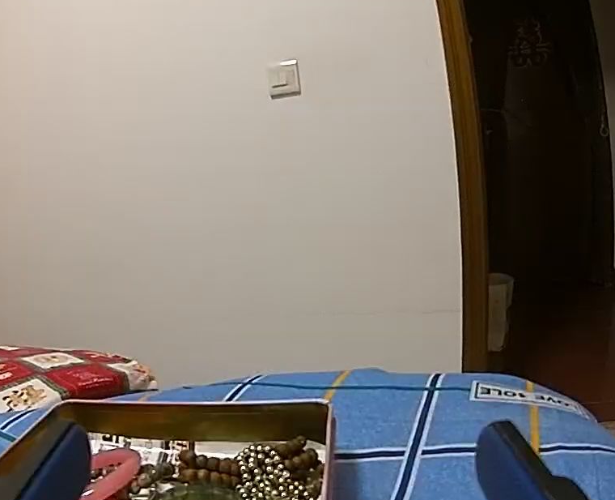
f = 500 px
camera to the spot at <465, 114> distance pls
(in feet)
4.0

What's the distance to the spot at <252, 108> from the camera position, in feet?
4.4

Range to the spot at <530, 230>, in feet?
8.8

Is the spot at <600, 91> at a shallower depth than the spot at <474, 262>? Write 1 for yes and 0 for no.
0

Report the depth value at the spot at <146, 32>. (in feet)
4.5

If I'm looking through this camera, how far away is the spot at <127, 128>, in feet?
4.7

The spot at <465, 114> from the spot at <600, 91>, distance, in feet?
6.3

